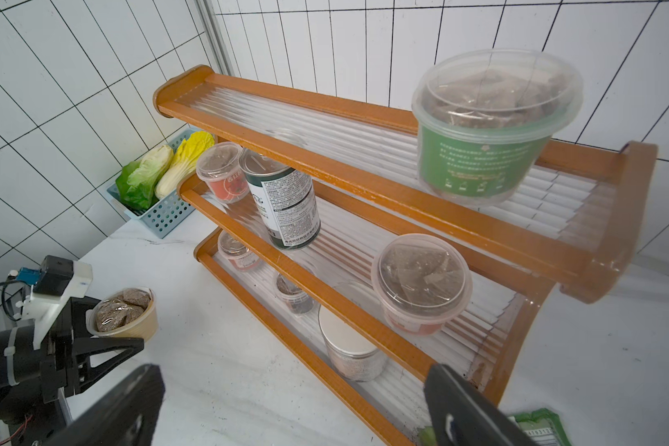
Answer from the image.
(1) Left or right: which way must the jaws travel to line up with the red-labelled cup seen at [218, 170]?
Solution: left
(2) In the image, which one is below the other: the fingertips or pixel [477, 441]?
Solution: pixel [477, 441]
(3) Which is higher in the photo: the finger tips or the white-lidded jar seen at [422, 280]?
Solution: the white-lidded jar seen at [422, 280]
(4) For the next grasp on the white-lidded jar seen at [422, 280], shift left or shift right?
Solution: right
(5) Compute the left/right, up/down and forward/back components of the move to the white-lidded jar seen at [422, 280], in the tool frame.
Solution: right: 10.8 cm, down: 5.9 cm, forward: 12.8 cm
